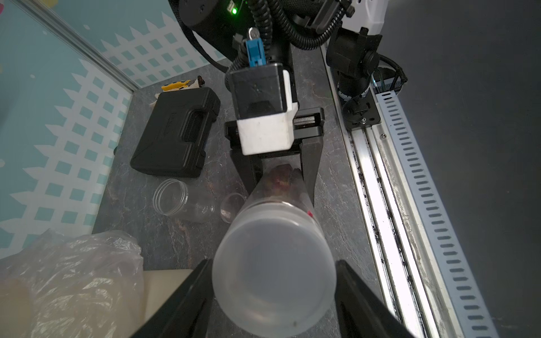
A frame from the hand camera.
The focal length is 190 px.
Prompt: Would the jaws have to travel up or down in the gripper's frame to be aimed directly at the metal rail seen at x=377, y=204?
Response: Down.

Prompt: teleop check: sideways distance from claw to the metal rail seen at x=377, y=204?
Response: 194 mm to the right.

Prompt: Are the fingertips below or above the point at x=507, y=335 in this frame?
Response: Above.

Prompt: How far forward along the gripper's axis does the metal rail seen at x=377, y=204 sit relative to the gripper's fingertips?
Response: About 220 mm.

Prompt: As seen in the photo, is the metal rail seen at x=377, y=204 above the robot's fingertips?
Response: Yes.

